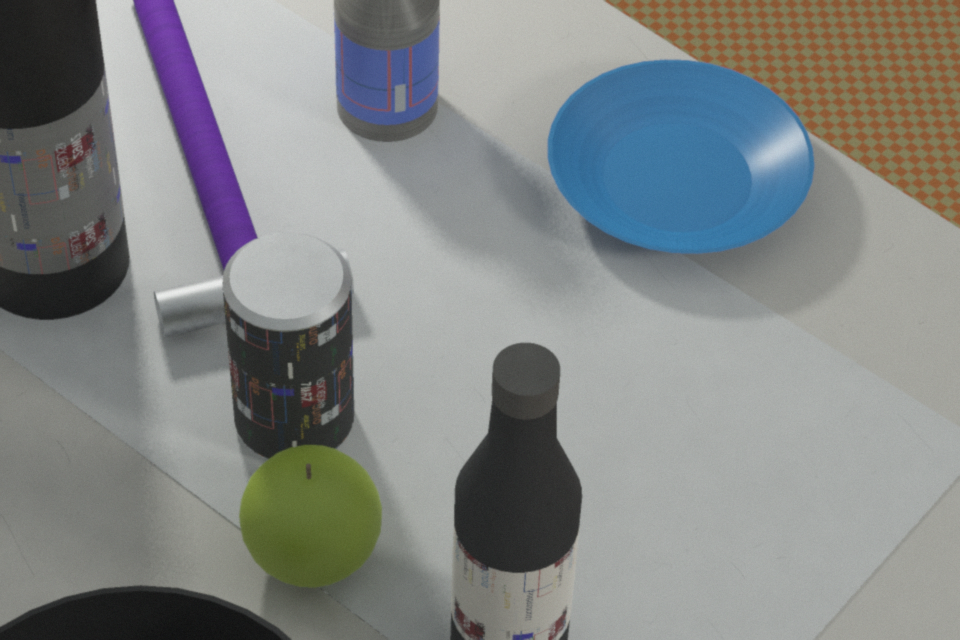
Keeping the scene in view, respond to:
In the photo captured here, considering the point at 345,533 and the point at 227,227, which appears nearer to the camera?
the point at 345,533

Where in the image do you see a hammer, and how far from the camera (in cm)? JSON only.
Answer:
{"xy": [203, 167], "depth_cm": 141.2}

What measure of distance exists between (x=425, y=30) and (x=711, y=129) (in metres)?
0.192

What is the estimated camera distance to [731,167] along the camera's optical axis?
145.0 centimetres

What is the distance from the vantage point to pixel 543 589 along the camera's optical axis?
1.143 meters

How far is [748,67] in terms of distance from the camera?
2409 mm

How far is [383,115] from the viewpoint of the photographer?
144.4 centimetres

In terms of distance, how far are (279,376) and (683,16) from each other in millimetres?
1296

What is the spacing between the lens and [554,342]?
4.478 feet

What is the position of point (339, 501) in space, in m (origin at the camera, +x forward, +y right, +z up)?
(1.213, -0.071, -0.091)

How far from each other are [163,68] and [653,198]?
1.014 feet

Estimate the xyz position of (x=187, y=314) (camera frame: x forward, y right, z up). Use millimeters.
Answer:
(1344, -163, 3)

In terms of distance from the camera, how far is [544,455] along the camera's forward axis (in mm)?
1086

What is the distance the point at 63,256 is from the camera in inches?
52.28

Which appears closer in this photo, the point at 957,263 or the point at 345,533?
the point at 345,533

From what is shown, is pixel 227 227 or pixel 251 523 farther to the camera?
pixel 227 227

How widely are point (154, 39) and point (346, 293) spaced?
32.7 centimetres

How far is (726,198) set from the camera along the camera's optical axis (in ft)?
4.703

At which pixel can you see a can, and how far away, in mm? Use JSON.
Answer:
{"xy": [290, 343], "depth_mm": 1221}
